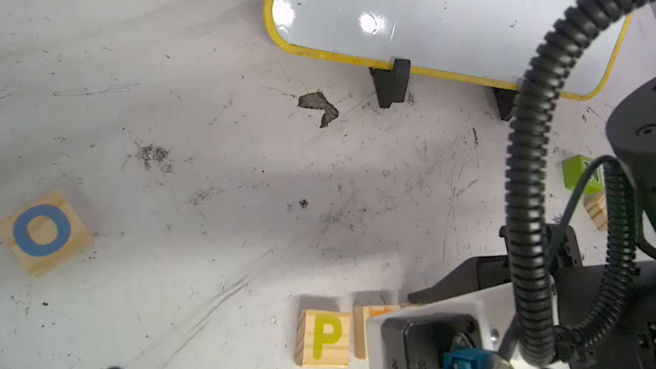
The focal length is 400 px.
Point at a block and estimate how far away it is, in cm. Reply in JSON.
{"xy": [43, 232], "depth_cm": 19.7}
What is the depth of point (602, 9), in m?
0.094
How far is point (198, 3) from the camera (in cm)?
28.6
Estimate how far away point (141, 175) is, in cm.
23.7
